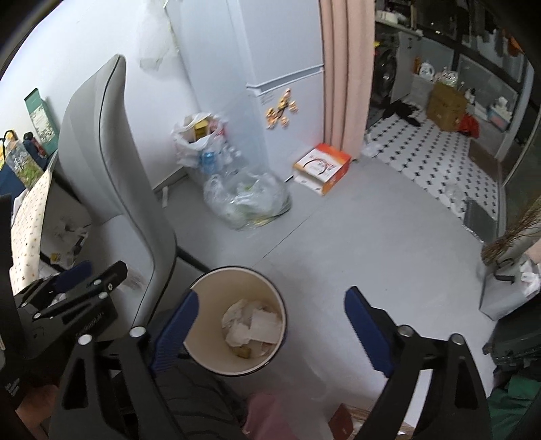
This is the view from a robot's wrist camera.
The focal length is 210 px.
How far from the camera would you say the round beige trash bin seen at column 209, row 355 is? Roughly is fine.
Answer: 42cm.
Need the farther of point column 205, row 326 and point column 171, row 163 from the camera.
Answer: Point column 171, row 163.
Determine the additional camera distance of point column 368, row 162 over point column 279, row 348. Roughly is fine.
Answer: 79cm.
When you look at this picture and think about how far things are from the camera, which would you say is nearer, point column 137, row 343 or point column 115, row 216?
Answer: Point column 137, row 343.
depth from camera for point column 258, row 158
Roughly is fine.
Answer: 94cm.
